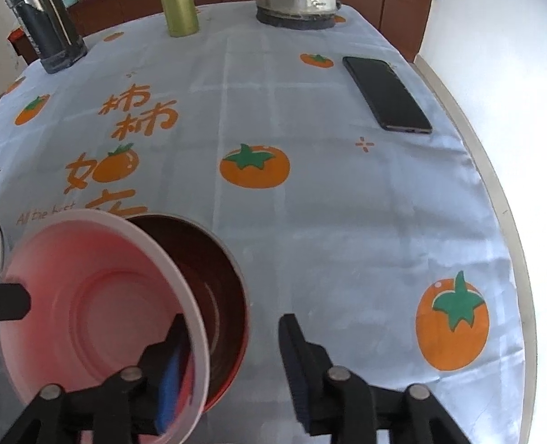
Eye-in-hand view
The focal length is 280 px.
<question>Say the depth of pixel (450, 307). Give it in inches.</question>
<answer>7.5</answer>
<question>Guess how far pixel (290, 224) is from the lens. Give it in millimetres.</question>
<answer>223</answer>
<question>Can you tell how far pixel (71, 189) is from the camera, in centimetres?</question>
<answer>24.2</answer>
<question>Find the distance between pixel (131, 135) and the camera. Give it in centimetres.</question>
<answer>27.9</answer>
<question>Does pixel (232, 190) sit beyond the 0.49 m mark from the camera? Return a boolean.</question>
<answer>false</answer>
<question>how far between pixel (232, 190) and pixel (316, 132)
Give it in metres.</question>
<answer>0.112</answer>
